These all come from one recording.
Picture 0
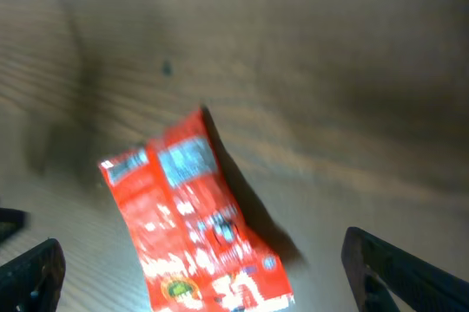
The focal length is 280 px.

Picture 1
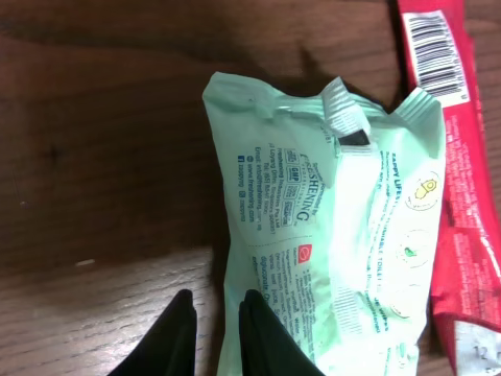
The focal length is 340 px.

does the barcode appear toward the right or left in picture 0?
Left.
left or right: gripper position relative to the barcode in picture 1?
Left.
